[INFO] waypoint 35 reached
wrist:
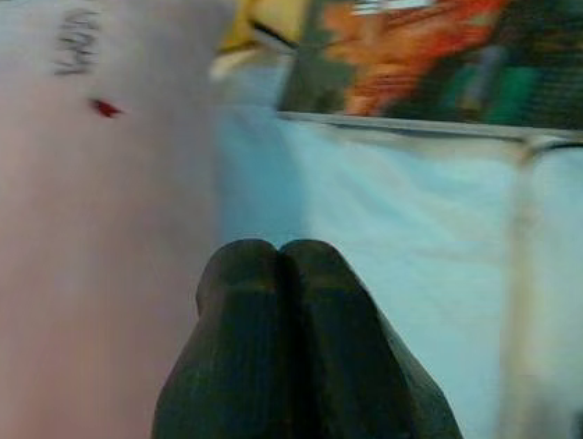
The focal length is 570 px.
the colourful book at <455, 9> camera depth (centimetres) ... 25
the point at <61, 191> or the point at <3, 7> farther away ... point at <3, 7>
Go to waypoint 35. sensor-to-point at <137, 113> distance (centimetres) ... 22
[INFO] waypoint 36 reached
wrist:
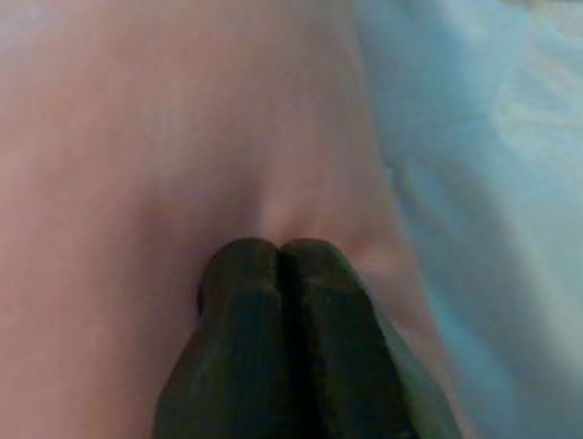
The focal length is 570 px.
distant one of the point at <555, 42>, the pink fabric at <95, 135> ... point at <555, 42>
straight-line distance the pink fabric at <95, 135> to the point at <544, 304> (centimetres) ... 14
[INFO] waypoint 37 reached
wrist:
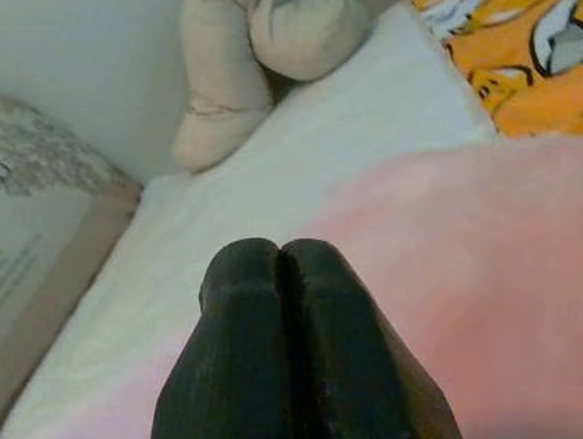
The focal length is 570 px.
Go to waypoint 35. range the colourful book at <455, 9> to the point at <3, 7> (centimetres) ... 22
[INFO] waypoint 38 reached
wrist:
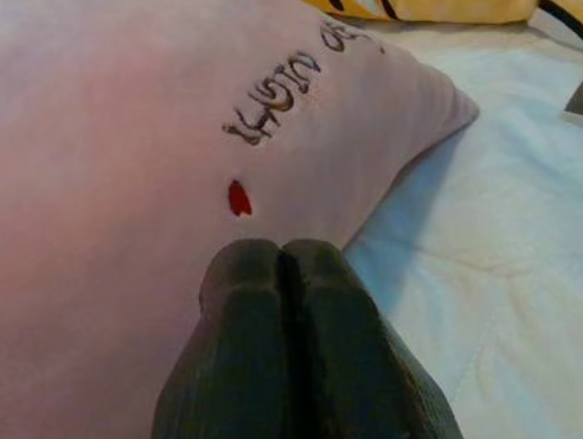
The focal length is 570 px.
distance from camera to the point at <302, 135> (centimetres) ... 21
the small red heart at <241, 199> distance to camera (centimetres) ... 18
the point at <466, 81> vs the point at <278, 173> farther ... point at <466, 81>
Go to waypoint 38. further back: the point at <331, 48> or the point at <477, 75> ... point at <477, 75>
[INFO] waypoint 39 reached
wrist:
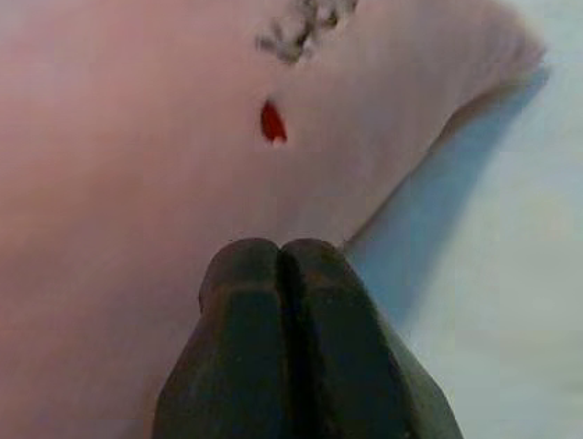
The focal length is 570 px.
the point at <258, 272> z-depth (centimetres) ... 8
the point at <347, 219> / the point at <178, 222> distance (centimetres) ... 8
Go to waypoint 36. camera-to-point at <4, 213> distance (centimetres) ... 9
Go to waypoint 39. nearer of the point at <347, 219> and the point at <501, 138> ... point at <347, 219>
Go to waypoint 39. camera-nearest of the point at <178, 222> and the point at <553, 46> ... point at <178, 222>
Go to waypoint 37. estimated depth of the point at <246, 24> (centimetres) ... 107
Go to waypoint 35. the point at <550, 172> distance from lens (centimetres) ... 20
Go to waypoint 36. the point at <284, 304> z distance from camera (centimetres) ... 8
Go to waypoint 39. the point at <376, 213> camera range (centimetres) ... 26
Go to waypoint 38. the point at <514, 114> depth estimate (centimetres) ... 30
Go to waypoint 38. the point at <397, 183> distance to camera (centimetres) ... 29
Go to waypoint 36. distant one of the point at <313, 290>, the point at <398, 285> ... point at <398, 285>
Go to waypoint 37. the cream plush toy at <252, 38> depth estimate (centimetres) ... 108
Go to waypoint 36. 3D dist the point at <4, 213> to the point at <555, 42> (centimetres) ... 19
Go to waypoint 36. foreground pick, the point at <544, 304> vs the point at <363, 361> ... point at <363, 361>
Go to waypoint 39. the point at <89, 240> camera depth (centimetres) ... 14
